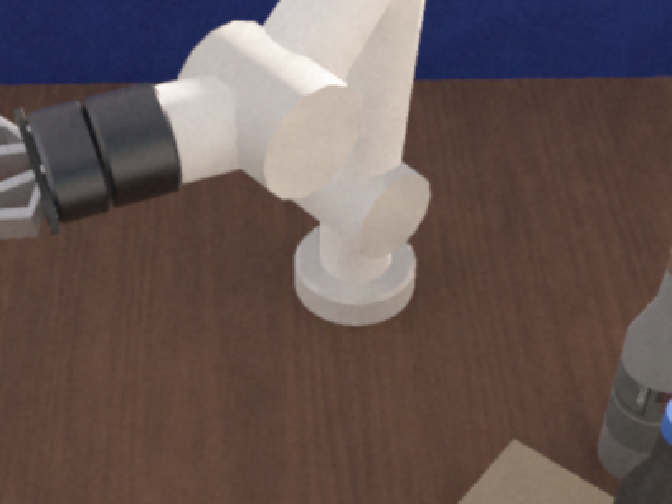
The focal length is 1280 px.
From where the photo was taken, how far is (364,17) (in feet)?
2.835

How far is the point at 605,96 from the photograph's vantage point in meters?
1.409

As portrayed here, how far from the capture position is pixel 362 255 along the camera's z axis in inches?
44.15

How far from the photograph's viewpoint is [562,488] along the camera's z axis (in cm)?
97.1

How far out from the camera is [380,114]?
1.021 metres

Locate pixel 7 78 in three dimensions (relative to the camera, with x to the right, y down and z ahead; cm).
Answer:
(-36.1, -19.0, 139.5)

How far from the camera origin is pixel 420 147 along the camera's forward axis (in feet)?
4.389

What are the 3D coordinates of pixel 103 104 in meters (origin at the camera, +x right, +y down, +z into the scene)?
(-0.144, -0.091, 0.789)

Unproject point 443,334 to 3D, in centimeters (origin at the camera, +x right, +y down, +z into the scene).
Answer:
(9.6, 7.4, 114.9)

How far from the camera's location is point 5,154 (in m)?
0.794

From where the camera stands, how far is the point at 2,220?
767 millimetres

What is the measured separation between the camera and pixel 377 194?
105.3 cm

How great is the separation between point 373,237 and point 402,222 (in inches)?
1.32
